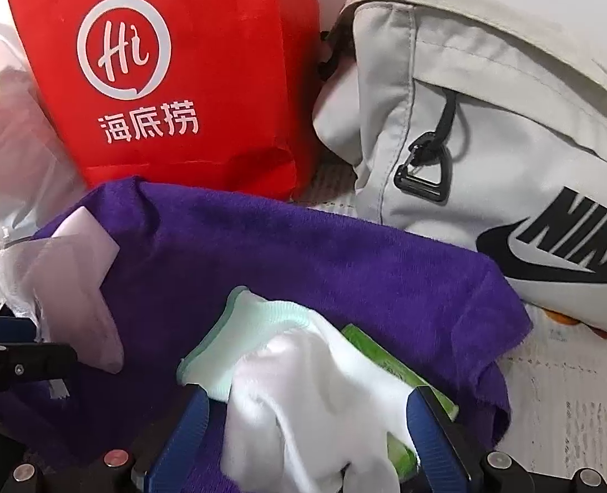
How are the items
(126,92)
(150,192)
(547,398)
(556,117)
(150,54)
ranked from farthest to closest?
1. (150,192)
2. (126,92)
3. (150,54)
4. (547,398)
5. (556,117)

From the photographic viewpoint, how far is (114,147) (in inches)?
10.03

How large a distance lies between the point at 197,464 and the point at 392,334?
13.2 cm

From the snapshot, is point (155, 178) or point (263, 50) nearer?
point (263, 50)

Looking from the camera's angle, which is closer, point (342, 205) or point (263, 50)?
point (263, 50)

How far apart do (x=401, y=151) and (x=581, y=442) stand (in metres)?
0.215

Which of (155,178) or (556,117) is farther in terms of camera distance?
(155,178)

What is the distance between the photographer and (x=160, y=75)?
0.662 ft

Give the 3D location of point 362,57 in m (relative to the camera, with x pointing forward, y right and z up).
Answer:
(0.176, 0.033, 0.112)

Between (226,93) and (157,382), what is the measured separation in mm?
188

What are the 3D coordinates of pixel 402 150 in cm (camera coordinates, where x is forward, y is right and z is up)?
(19.1, 5.8, 5.8)

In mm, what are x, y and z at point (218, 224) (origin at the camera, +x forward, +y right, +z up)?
(250, -63, 17)

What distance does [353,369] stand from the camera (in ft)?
0.459

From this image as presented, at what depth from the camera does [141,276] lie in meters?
0.236

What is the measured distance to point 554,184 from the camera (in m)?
0.145

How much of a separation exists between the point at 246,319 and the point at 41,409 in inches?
6.13

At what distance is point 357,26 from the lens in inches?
6.60

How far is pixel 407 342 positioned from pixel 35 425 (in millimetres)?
228

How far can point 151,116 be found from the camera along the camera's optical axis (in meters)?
0.227

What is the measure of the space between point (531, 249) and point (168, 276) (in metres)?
0.241

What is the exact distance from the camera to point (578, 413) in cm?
14.6

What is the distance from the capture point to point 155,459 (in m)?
0.065

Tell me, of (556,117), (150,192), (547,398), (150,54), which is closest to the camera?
(556,117)
